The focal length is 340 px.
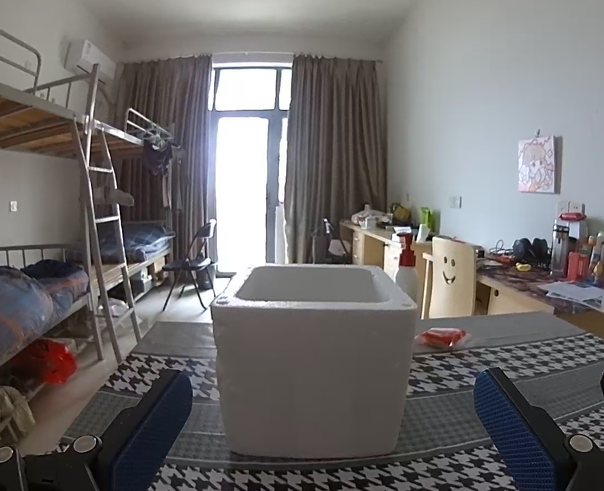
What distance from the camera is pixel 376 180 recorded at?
3.960m

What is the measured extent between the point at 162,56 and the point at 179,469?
4.490 meters

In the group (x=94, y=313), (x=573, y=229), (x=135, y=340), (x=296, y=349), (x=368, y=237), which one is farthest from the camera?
(x=368, y=237)

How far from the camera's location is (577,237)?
3.661 ft

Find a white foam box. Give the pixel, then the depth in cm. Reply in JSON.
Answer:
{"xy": [315, 357], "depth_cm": 26.9}

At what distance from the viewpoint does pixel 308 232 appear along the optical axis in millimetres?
3945

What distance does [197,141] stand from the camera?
3708mm

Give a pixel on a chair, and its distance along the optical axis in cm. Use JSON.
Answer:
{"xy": [451, 282], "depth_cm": 134.1}

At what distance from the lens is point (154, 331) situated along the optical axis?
597mm

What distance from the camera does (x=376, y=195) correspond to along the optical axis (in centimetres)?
398.1

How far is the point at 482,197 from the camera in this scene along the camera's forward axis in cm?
199.8

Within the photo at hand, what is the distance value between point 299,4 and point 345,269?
12.045 feet

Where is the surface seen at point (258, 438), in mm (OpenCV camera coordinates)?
(-44, 179, 283)

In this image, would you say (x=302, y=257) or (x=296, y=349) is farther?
(x=302, y=257)

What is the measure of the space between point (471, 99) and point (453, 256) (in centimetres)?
144.5

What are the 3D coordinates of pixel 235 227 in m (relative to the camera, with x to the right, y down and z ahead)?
(-0.797, -0.216, 4.044)

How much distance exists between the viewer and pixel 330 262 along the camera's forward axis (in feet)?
11.371

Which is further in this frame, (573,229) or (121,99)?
(121,99)

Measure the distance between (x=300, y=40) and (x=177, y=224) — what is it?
267.4 cm
